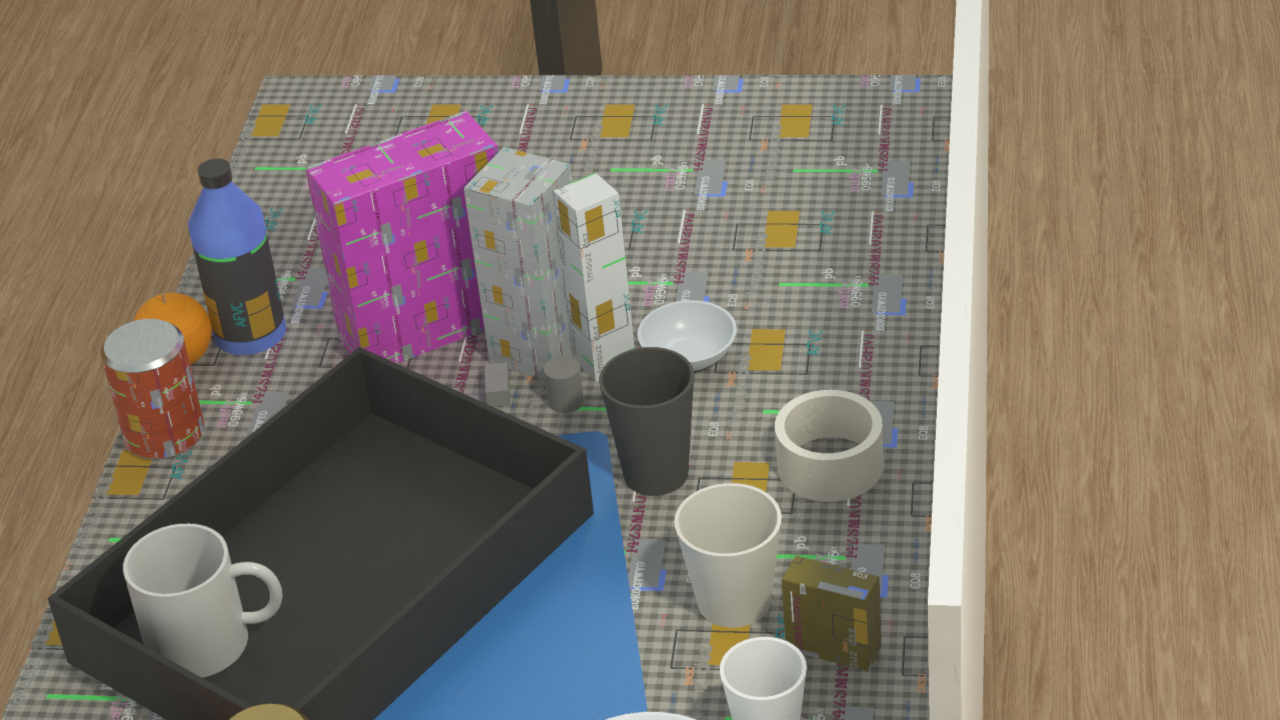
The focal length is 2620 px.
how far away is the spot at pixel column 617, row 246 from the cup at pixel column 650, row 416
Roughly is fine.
0.2 m

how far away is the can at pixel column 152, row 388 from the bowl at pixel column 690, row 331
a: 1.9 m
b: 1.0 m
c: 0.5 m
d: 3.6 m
c

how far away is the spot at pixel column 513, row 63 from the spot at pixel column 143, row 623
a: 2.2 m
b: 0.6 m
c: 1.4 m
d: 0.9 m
a

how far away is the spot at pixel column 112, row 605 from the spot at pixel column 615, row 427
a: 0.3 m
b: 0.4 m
b

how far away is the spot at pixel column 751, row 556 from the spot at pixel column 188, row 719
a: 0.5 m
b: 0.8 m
a

